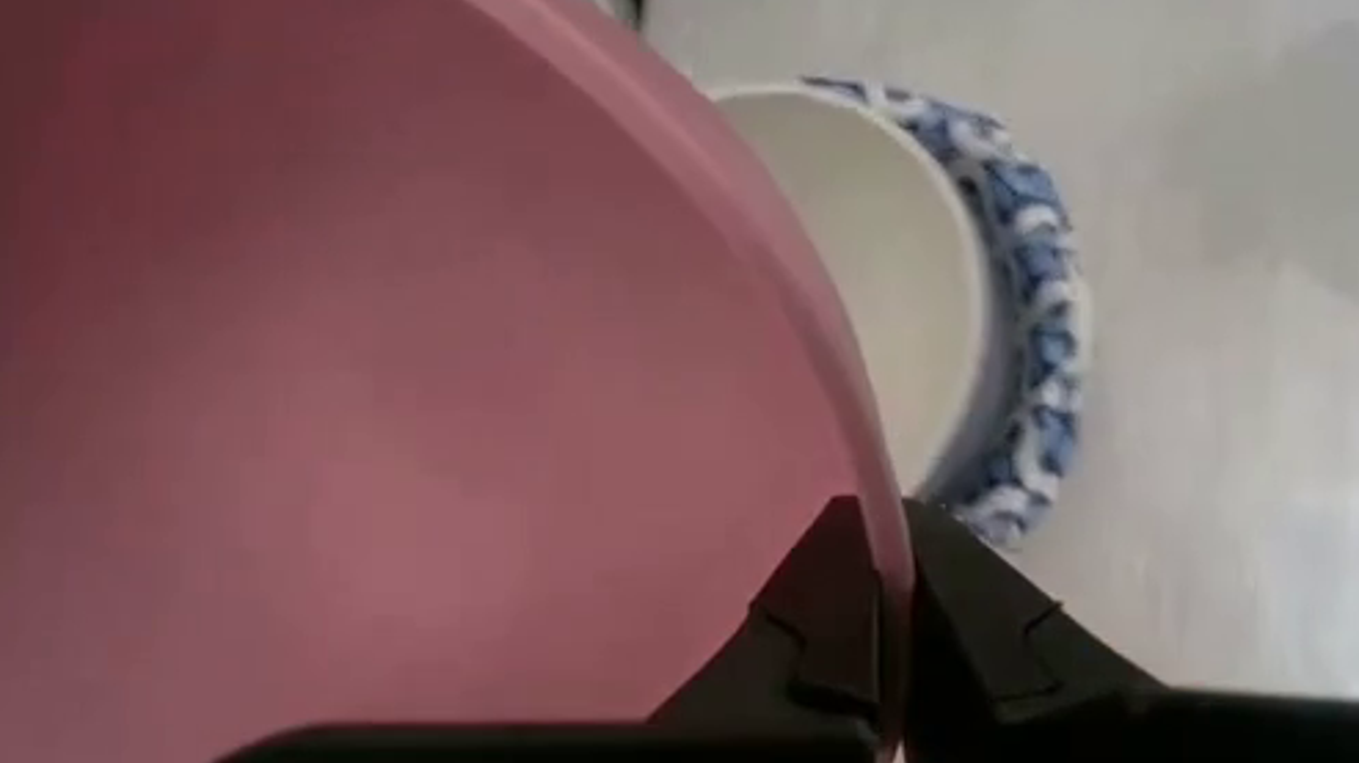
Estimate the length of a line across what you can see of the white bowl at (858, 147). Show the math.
True span ≈ 12.4 cm
Edges: (807, 85), (980, 442)
Span in the image = √((980 - 807)² + (442 - 85)²) = 397 px
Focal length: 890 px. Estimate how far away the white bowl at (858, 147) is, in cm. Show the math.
Distance from the camera = focal length × true span / span in the image = 890 × 12.4 / 397 = 27.8 cm
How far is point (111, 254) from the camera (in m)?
0.129
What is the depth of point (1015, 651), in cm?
6.6
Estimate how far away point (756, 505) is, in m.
0.119
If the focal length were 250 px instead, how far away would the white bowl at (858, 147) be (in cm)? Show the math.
Distance from the camera = focal length × true span / span in the image = 250 × 12.4 / 397 = 7.8 cm
